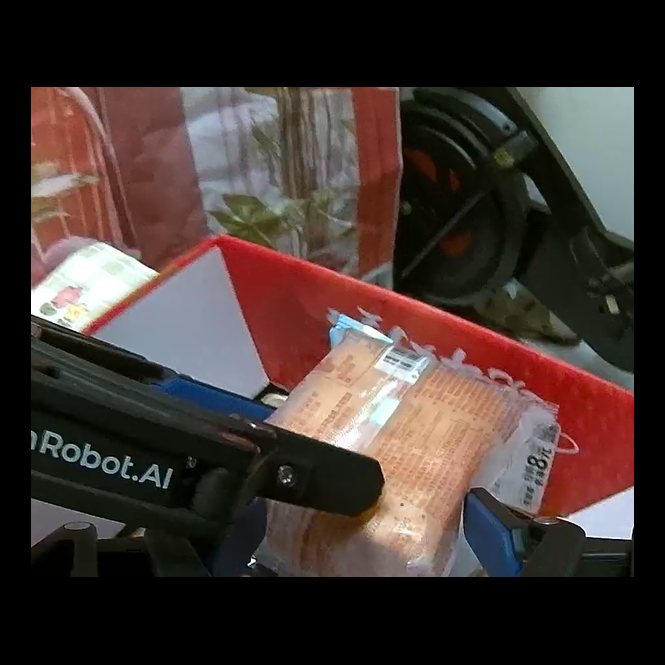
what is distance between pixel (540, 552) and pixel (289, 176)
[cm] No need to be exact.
75 centimetres
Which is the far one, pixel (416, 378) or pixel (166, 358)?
That would be pixel (166, 358).
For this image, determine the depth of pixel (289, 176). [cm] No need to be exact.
The camera is 76 centimetres from pixel (289, 176).
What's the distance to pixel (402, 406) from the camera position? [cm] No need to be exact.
Somewhere near 16 centimetres.
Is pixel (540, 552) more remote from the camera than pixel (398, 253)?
no
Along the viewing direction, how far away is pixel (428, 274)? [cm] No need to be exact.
111 centimetres.
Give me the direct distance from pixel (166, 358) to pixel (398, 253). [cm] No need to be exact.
It comes to 90 centimetres.
